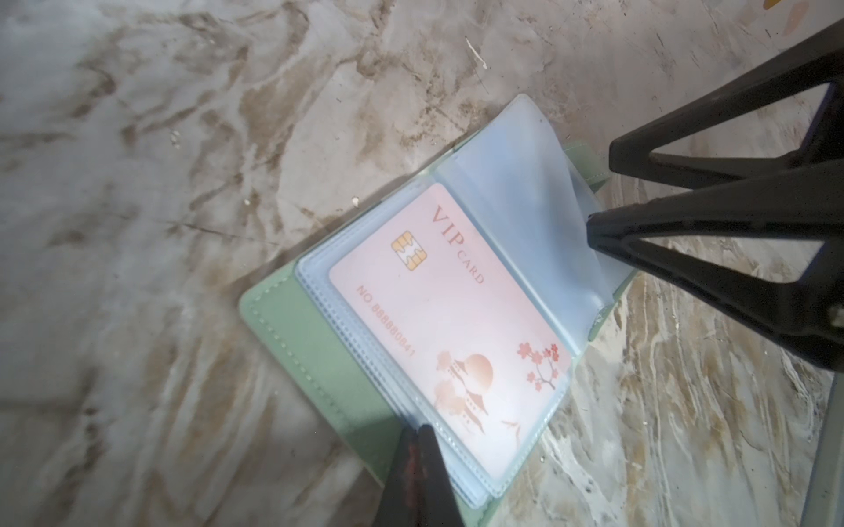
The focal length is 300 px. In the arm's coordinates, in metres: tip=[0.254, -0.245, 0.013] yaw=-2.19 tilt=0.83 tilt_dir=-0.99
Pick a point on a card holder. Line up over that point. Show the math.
Card holder: at (292, 328)
Where the gripper would land: (406, 445)
Gap right in the image: about -0.039 m
Gap up in the image: about 0.034 m
Image right, in the arm's axes = (cos(yaw), sin(yaw)) = (cos(-2.19), sin(-2.19)) = (-0.580, -0.814)
Image up, in the arm's axes = (-sin(yaw), cos(yaw)) = (0.814, -0.580)
Move = gap right * image right + gap up * image up = -0.039 * (-0.580, -0.814) + 0.034 * (0.814, -0.580) = (0.050, 0.012) m
Goal = tip + move = (0.254, -0.245) + (0.050, 0.012) = (0.304, -0.233) m
Distance to move = sqrt(0.050^2 + 0.012^2) = 0.051 m
Lined up before moving (within 0.02 m)? 0.051 >= 0.02, so no
